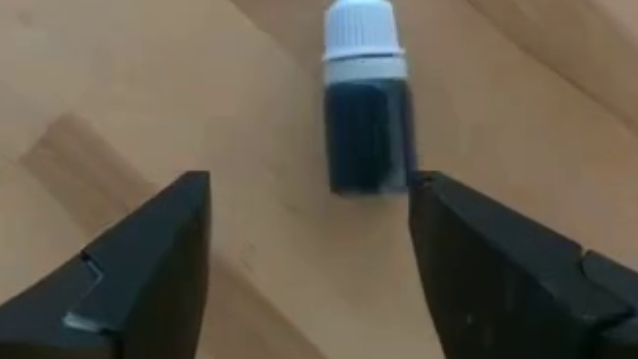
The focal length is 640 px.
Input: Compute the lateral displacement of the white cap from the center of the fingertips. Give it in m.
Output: right 0.010 meters
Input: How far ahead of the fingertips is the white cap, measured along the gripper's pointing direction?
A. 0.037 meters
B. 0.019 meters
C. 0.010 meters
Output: A.
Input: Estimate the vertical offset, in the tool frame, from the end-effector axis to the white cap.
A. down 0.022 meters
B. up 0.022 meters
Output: B.
